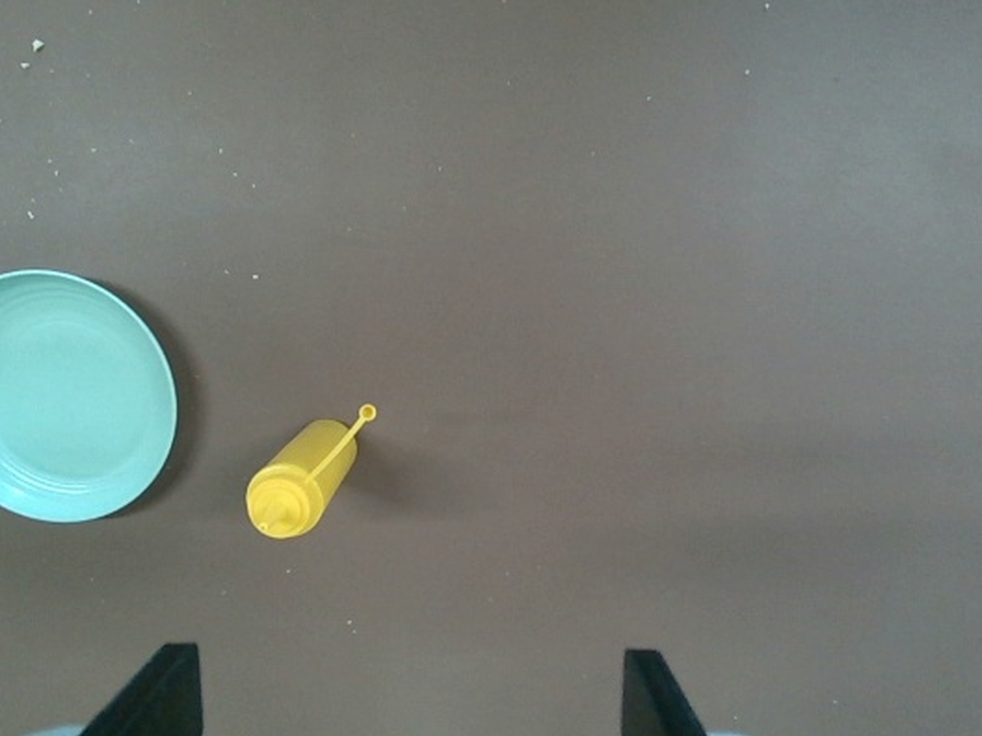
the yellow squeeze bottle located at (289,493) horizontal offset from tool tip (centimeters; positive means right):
-9.1
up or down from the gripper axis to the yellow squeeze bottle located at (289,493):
down
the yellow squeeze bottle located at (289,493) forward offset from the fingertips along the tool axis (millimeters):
261
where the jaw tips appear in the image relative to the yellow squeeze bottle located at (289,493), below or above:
below
